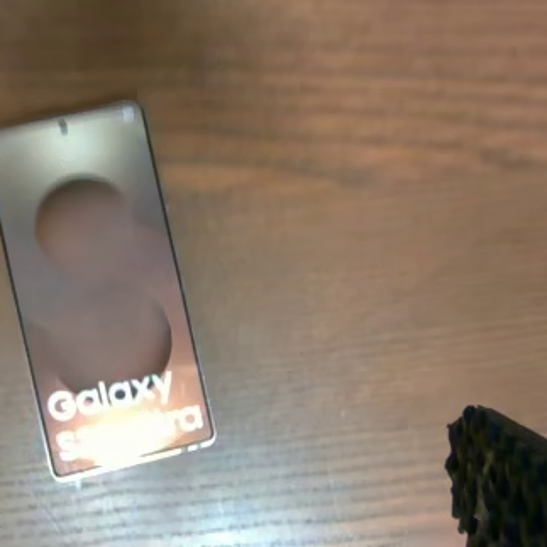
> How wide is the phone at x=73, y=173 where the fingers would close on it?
Looks like 7 centimetres.
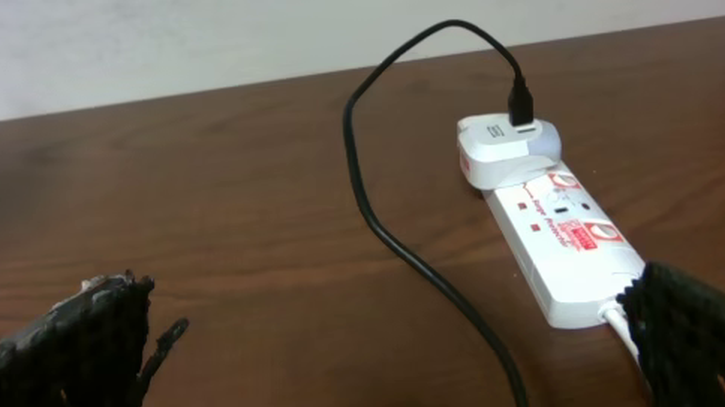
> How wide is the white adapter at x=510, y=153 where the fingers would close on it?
Looks like 5 centimetres.
